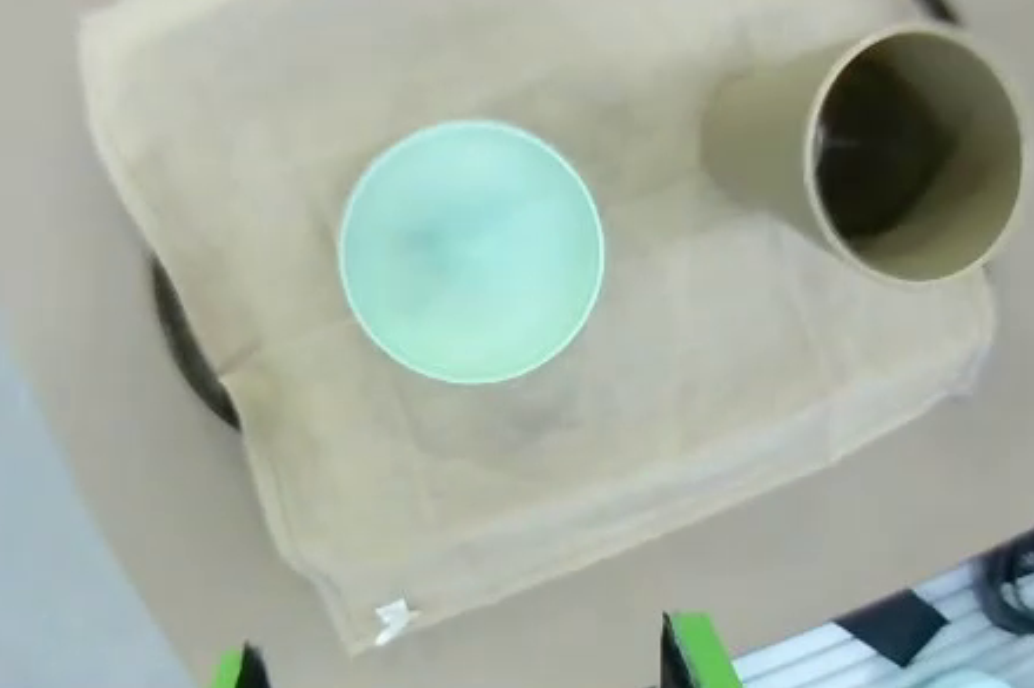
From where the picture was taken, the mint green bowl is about 15.5 inches away.
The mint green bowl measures 4.5 inches across.
